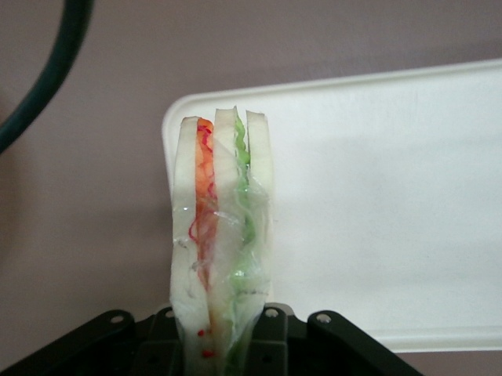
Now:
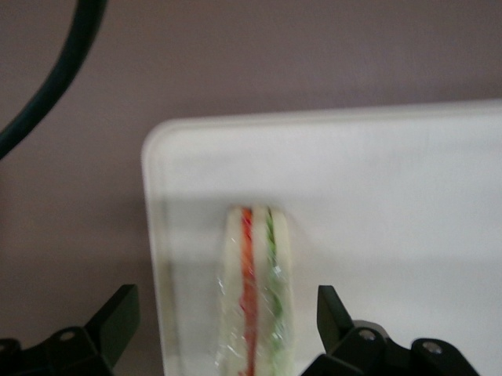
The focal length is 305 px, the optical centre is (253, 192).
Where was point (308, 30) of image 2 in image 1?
[307, 8]
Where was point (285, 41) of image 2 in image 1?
[287, 18]
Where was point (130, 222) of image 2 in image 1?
[153, 191]
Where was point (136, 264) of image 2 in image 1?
[159, 230]
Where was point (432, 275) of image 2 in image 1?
[426, 221]
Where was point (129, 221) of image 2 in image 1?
[151, 191]
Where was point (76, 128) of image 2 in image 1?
[99, 108]
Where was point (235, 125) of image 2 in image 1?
[246, 97]
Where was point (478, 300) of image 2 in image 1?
[466, 240]
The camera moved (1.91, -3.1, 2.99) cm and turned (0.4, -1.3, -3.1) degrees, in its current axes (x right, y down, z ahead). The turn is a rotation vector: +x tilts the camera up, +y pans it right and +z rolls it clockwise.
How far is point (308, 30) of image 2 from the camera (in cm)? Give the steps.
Same point in image 1: (307, 8)
Lens distortion: small
Without the rotation = (307, 8) rotated by (-0.4, 1.3, 3.1) degrees = (324, 13)
Parallax in y = 13 − 30 = -17 px
Pixels from centre = 13 − 192 = -179 px
Depth = (focal length × move down − pixels from centre × move ahead) / parallax = (305 × (-3.1) − (-179) × 2.99) / (-17) = (-945.5 − (-535.21)) / (-17) = -410.29 / (-17) = 24.1 cm
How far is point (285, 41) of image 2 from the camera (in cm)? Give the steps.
Same point in image 1: (287, 18)
Lens distortion: small
Without the rotation = (287, 18) rotated by (-0.4, 1.3, 3.1) degrees = (303, 23)
Parallax in x = 303 − 285 = 18 px
Pixels from centre = 303 − 253 = 50 px
Depth = (focal length × move right − pixels from centre × move ahead) / parallax = (305 × 1.91 − 50 × 2.99) / 18 = (582.55 − 149.5) / 18 = 433.05 / 18 = 24.1 cm
